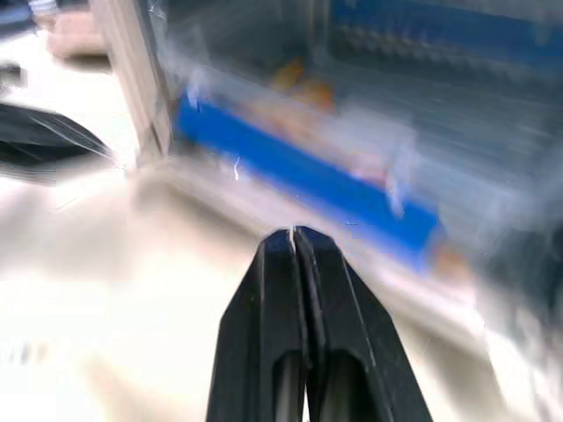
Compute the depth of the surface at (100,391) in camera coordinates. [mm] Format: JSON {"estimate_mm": 168}
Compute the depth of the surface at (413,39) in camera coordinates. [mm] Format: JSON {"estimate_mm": 294}
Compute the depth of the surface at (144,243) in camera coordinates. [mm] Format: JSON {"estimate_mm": 222}
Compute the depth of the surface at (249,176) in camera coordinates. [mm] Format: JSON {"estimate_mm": 209}
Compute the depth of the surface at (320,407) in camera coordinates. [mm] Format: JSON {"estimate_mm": 62}
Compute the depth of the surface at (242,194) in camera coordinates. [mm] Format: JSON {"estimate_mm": 212}
